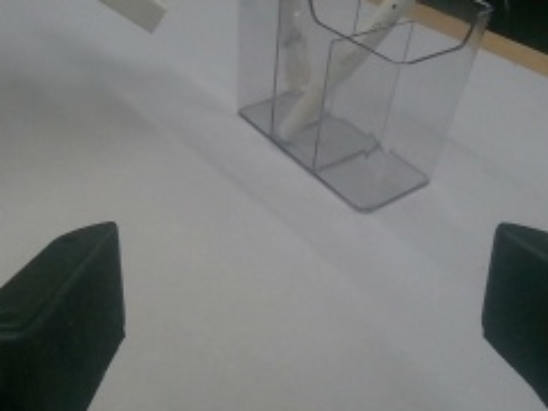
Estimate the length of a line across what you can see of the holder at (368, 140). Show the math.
Actual size: about 12.7 cm
Edges: (241, 41), (450, 114)
Size in pixels = sqrt((450 - 241)^2 + (114 - 41)^2) = 221 px
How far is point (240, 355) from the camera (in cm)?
20.0
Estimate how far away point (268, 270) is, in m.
0.235
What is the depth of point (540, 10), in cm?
158.9
